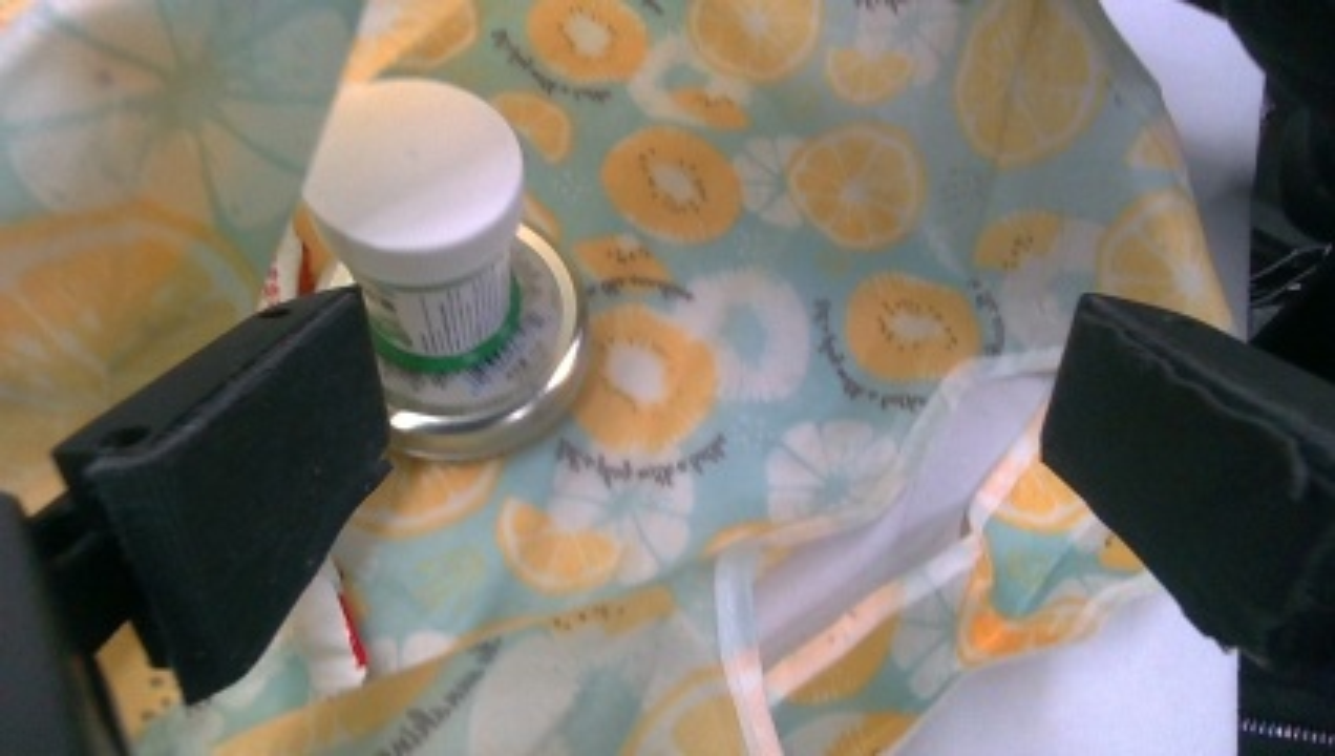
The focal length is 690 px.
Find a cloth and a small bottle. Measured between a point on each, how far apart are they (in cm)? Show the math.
Cloth: at (845, 184), depth ≈ 24.4 cm
Small bottle: at (414, 181), depth ≈ 12.6 cm
Gap across the image ≈ 11.5 cm
Depth gap = 24.4 − 12.6 = 11.8 cm
Total distance = √(gap across the image² + depth gap²) = √(11.5² + 11.8²) = 16.5 cm
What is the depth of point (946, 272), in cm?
23.5
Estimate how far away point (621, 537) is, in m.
0.181
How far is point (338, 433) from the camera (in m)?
0.075
